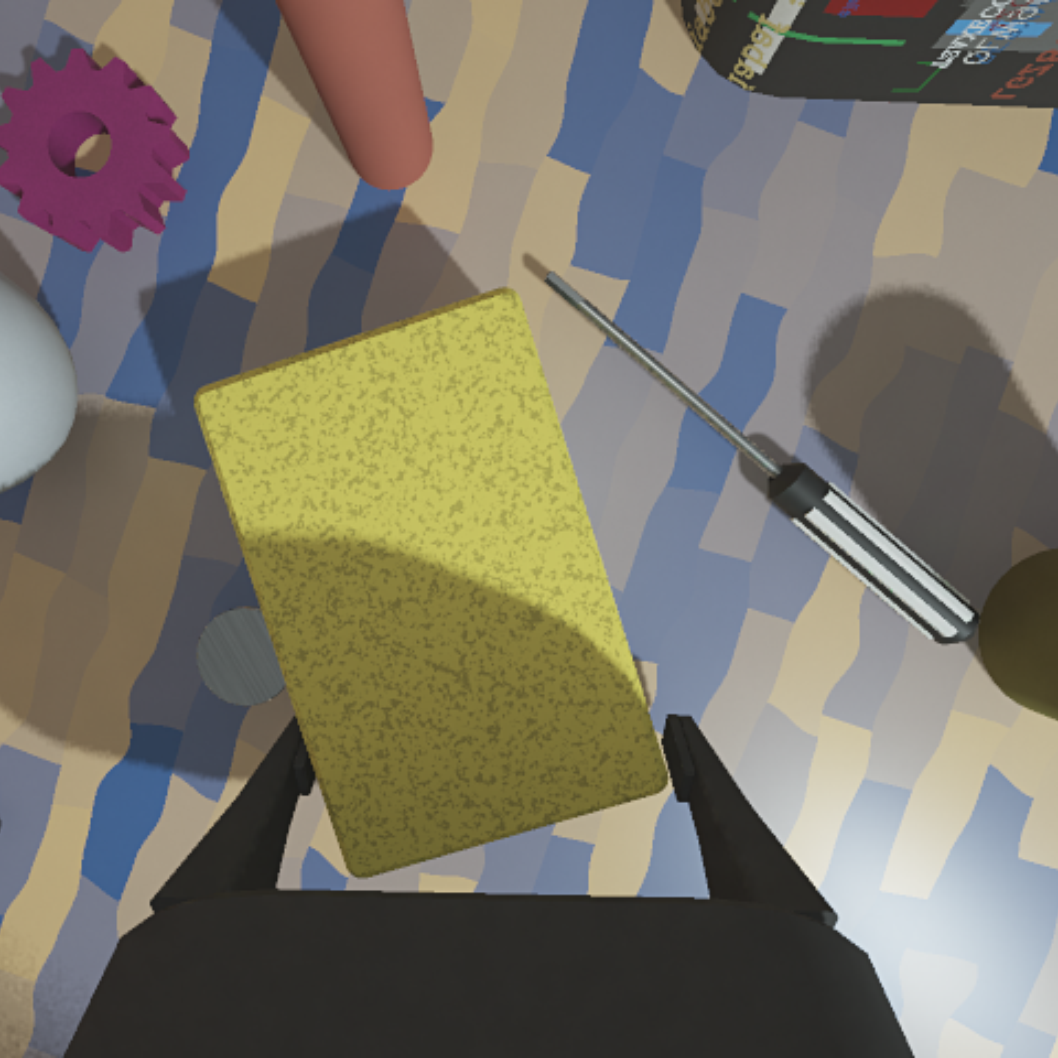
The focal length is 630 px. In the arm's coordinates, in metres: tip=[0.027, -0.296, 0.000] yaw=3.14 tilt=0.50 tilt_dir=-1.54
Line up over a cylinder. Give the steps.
Cylinder: at (366, 84)
Spot straight below the gripper: (494, 717)
Offset right in the image: about -0.024 m
Offset up in the image: about 0.126 m
Image right, in the arm's axes = (cos(yaw), sin(yaw)) = (cos(3.14), sin(3.14)) = (-1.000, 0.002)
Image up, in the arm's axes = (-sin(yaw), cos(yaw)) = (-0.002, -1.000)
Move = offset right * image right + offset up * image up = -0.024 * (-1.000, 0.002) + 0.126 * (-0.002, -1.000) = (0.024, -0.126) m
Target = tip + move = (0.027, -0.296) + (0.024, -0.126) = (0.051, -0.422) m
Distance to move = sqrt(0.024^2 + (-0.126)^2) = 0.128 m
Lined up before moving (within 0.02 m)? 0.128 >= 0.02, so no
